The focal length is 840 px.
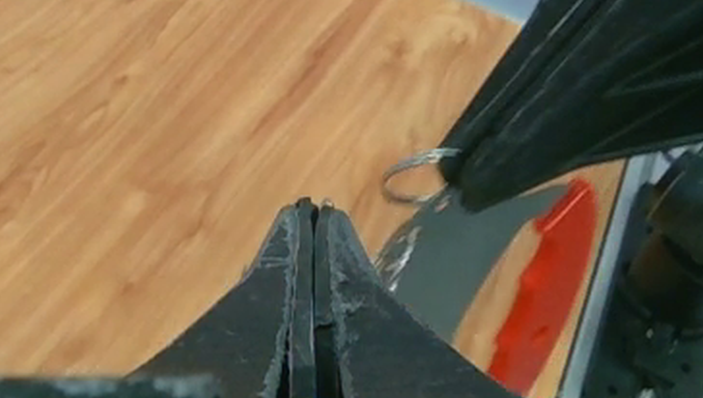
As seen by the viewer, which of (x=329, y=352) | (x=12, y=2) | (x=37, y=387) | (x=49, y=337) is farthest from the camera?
(x=12, y=2)

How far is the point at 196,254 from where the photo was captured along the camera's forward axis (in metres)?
0.538

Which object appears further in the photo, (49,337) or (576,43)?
(49,337)

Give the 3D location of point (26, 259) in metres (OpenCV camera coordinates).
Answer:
(-0.201, 0.037, 0.513)

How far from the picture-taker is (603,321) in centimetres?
55.9

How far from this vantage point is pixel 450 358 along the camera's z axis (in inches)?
3.35

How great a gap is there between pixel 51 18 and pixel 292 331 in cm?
62.4

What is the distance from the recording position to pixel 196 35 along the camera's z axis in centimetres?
66.6

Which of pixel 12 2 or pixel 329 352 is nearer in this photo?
pixel 329 352

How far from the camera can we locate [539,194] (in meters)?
0.215

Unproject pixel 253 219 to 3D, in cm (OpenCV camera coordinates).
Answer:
(-6.6, 1.3, 56.5)

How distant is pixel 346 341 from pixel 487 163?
99 millimetres

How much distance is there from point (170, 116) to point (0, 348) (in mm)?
208

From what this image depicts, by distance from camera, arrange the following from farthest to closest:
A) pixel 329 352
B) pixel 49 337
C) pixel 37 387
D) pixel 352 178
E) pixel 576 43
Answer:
pixel 352 178, pixel 49 337, pixel 576 43, pixel 329 352, pixel 37 387

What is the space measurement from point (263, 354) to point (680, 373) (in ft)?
1.674

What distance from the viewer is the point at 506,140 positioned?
0.178 meters

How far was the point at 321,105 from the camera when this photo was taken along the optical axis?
643 mm

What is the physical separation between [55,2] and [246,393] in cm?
65.5

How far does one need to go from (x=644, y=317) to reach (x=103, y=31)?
0.450 metres

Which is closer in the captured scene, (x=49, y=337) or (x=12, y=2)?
(x=49, y=337)

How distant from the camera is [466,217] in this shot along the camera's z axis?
19.9 centimetres

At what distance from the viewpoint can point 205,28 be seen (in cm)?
67.4

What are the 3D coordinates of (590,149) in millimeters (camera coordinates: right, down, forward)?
(53, -11, 187)
